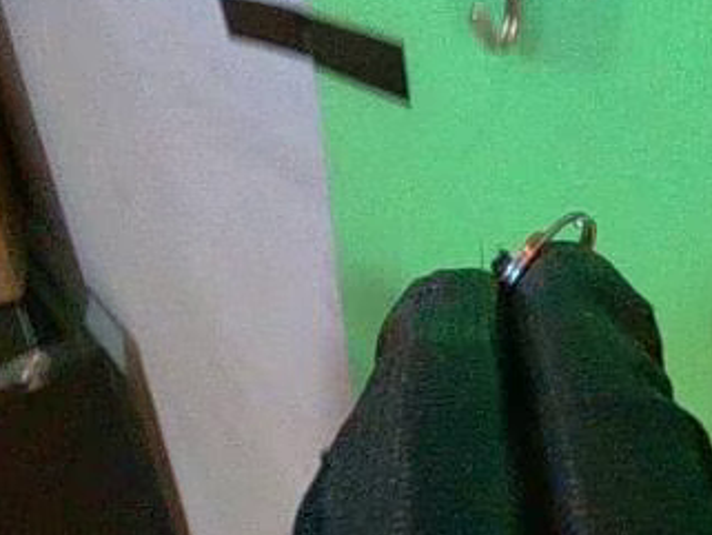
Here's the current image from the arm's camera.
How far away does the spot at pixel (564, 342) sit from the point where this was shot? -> 7.6 centimeters.
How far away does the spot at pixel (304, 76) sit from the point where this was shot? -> 27.5 centimeters.
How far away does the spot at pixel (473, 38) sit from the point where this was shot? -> 19.6 centimeters.
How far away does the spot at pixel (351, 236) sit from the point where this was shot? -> 28.7 centimeters.
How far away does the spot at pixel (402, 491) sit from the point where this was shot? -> 6.3 centimeters.
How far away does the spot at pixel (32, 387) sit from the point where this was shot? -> 58.0 centimeters.
